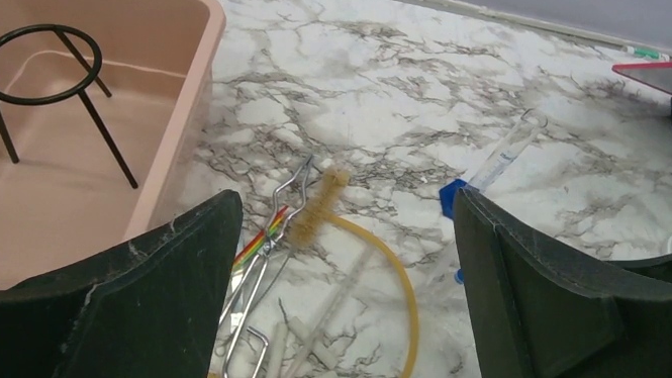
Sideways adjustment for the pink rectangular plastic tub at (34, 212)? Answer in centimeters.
Left: 29.7cm

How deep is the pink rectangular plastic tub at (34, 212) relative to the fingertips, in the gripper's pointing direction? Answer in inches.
5.0in

